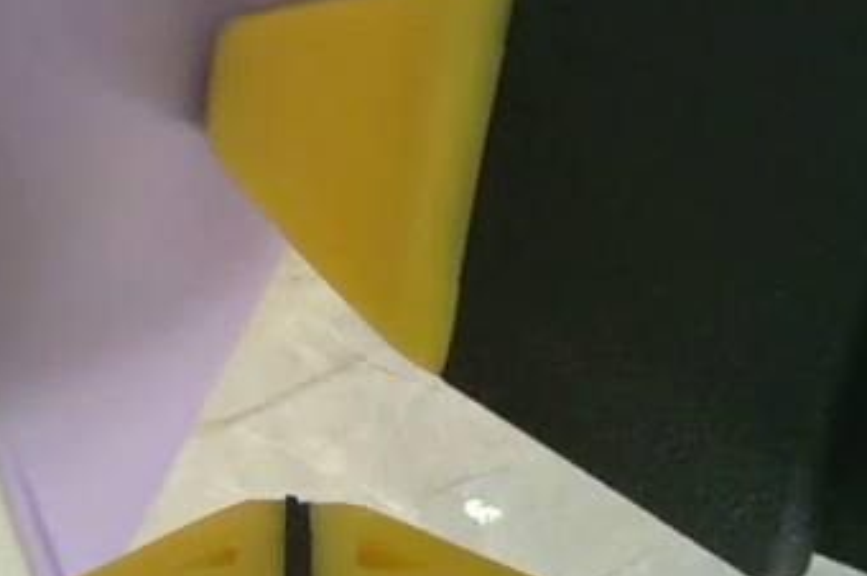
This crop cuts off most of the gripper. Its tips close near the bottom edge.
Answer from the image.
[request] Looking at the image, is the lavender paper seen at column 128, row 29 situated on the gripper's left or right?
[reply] Left
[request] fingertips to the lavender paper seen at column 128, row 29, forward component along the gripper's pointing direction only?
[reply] Approximately 1.3 inches
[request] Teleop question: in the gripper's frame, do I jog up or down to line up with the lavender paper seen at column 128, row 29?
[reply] Up
